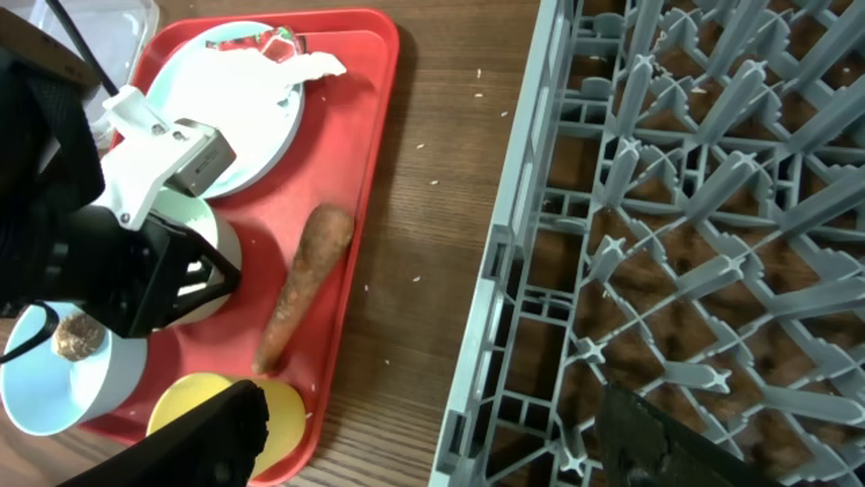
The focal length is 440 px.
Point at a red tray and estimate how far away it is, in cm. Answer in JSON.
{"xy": [326, 168], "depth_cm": 38.5}
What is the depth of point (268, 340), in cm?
33.6
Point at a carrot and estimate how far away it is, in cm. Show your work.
Pixel: (329, 229)
Edge pixels: (257, 351), (341, 208)
Span in the image = √((341 − 257)² + (351 − 208)²) = 166 px
Actual span ≈ 12.9 cm
Distance from the camera = focal length × actual span / span in the image = 440 × 12.9 / 166 = 34.2 cm
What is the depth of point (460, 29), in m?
0.39
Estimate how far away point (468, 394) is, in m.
0.21
